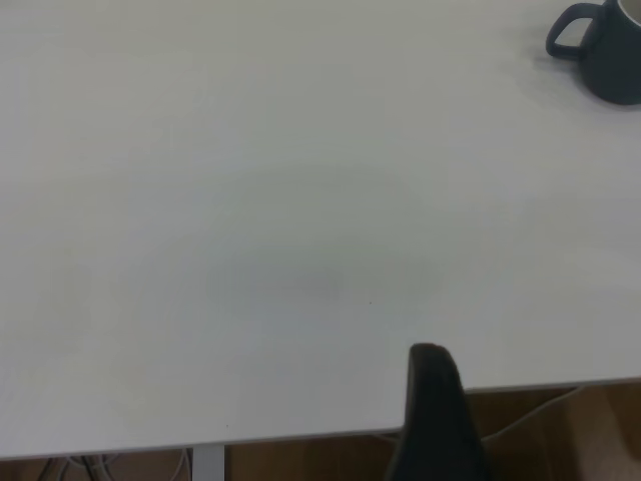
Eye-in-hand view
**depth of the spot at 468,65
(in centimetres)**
around 58.0 centimetres

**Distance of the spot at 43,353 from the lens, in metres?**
around 0.473 metres

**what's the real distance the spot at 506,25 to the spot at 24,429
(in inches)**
around 21.5 inches

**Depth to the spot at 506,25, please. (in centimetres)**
around 60.0 centimetres

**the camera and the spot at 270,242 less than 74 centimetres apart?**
yes

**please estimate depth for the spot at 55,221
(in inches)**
around 20.4 inches

